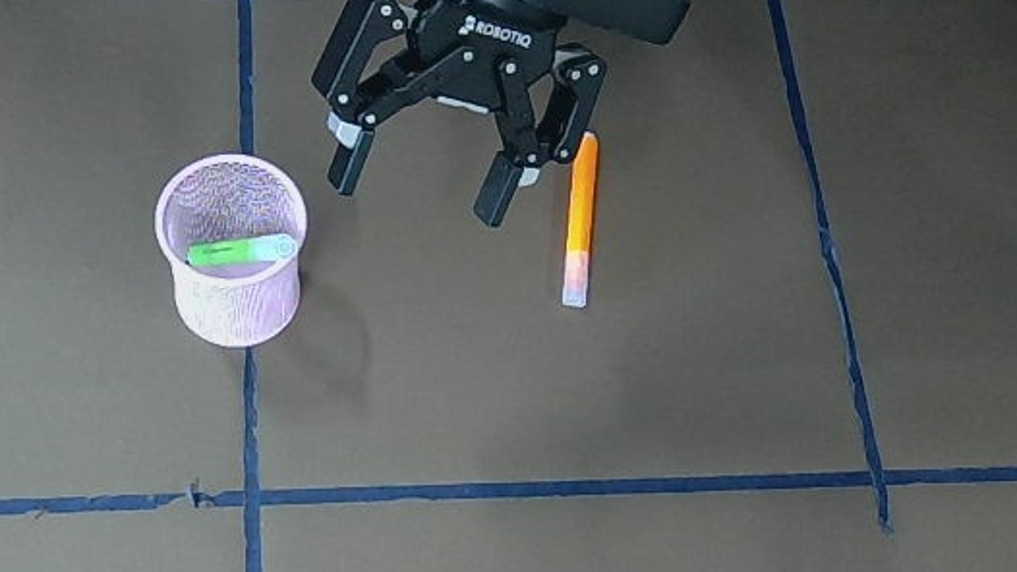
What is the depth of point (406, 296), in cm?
89.2
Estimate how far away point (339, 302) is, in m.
0.891
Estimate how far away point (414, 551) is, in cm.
82.1
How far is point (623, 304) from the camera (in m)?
0.903
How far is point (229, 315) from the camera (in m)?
0.853
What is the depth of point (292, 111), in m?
0.950
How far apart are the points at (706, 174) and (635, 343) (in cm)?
15.1
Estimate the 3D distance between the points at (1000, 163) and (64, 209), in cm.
66.7
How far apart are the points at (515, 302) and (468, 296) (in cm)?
3.1
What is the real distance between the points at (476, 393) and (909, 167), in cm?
36.9
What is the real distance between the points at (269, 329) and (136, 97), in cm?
20.6
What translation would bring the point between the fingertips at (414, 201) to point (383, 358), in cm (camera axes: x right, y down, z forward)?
-1.2, 8.6, 16.4
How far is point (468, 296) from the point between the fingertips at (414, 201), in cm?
19.1
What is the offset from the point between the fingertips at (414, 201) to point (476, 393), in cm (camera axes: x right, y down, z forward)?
4.8, 10.9, 15.3
